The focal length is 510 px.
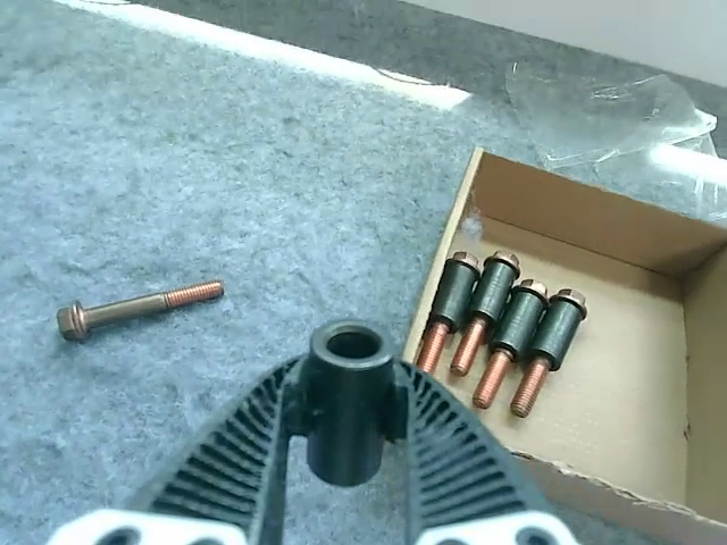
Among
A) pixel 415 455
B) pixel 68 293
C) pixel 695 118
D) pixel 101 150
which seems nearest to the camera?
pixel 415 455

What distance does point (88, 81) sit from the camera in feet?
1.120

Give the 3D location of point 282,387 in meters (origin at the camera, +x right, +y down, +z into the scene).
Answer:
(-0.021, 0.025, 0.114)

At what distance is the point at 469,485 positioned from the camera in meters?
0.086

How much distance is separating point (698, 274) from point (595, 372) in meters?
0.089

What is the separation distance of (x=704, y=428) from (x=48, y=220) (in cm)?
35.1

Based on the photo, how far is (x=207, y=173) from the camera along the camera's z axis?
0.310 m

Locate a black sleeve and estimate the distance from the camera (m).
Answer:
[347, 437], 0.118 m

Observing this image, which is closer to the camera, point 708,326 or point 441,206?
point 708,326

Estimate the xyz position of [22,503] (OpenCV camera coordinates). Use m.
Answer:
(-0.143, 0.093, 0.206)

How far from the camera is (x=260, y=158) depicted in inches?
12.69

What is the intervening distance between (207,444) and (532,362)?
19.8 cm

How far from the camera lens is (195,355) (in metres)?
0.248

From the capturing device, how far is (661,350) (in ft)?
0.914

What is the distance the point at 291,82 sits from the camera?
36.6 cm

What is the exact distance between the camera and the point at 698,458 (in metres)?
0.241

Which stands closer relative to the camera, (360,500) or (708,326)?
(360,500)

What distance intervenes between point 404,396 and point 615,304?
218 millimetres
